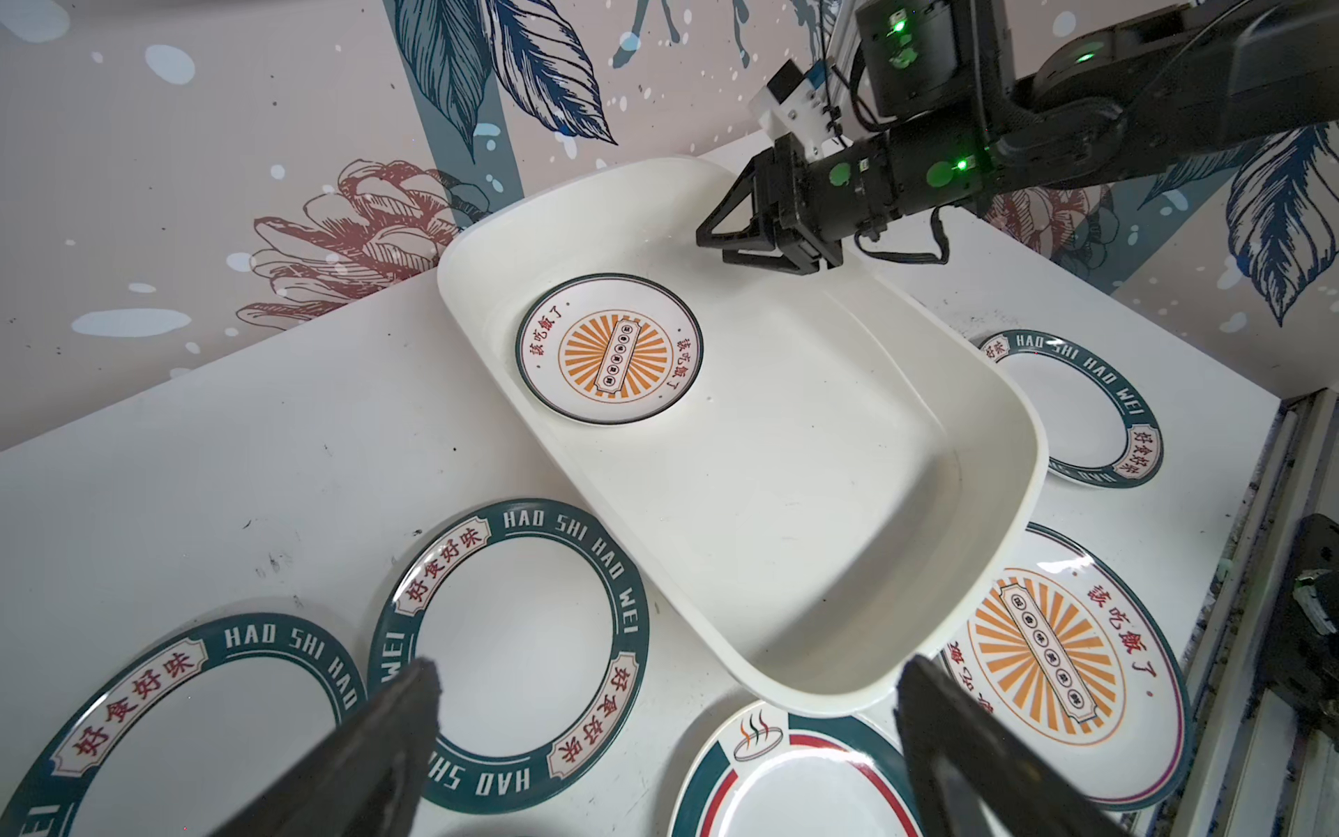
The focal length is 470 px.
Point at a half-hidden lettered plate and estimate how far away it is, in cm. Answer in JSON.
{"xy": [518, 600], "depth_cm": 34.1}
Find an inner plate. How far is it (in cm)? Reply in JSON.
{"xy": [1099, 423], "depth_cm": 47.8}
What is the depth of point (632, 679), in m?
0.310
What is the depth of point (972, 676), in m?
0.338
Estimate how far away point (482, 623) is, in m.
0.331
